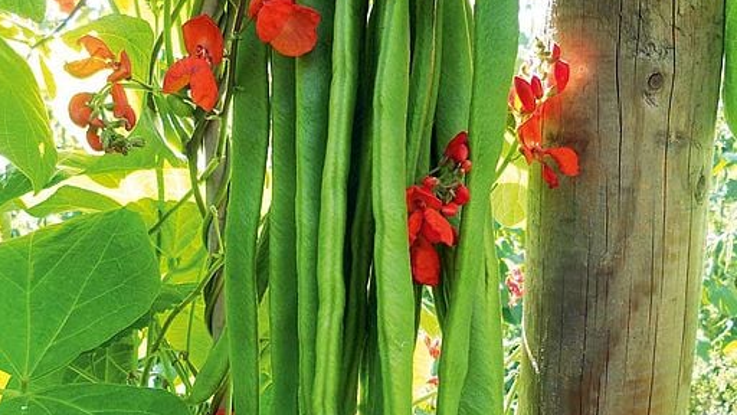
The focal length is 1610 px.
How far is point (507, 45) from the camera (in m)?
0.655
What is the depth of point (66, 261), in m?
0.749
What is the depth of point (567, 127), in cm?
72.3
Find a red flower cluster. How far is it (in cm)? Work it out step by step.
Position in the image: (436, 211)
Opposite edges: (416, 283), (462, 131)
Size in pixels = √((462 - 416)² + (283 - 131)²) = 159 px
Actual size ≈ 6.4 cm
Distance from the camera = focal length · actual size / size in pixels = 1610 · 6.4 / 159 = 64.8 cm
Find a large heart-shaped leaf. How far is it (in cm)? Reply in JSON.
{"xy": [49, 291], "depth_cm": 74.6}
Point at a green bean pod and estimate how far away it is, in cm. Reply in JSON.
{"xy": [331, 274], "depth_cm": 64.9}
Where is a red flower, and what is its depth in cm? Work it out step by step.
Position in the image: (197, 62)
Opposite edges: (192, 100), (205, 15)
Size in pixels = √((205 - 192)² + (100 - 15)²) = 86 px
Actual size ≈ 3.6 cm
Distance from the camera = focal length · actual size / size in pixels = 1610 · 3.6 / 86 = 67.4 cm
